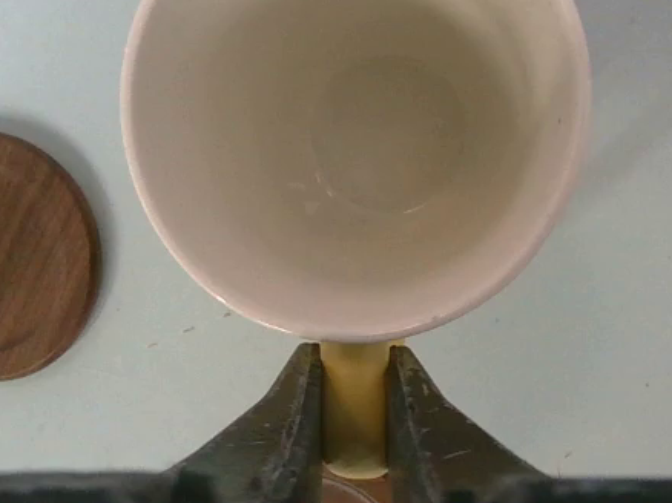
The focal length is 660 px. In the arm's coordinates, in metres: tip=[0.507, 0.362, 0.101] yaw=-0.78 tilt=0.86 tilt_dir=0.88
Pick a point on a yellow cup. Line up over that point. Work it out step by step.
Yellow cup: pixel (356, 114)
Where the gripper would land: (357, 359)
Gap right in the image ≈ -0.002 m
Gap up in the image ≈ 0.057 m
Image right, in the arm's axes = (cos(yaw), sin(yaw)) = (cos(-0.78), sin(-0.78)) = (0.711, -0.703)
Image up, in the arm's axes = (-sin(yaw), cos(yaw)) = (0.703, 0.711)
Move = gap right * image right + gap up * image up = -0.002 * (0.711, -0.703) + 0.057 * (0.703, 0.711) = (0.039, 0.042) m
Goal = tip + move = (0.507, 0.362) + (0.039, 0.042) = (0.546, 0.404) m
Length of the move = sqrt(0.039^2 + 0.042^2) = 0.057 m
Lined up already (within 0.02 m)? 0.057 >= 0.02, so no
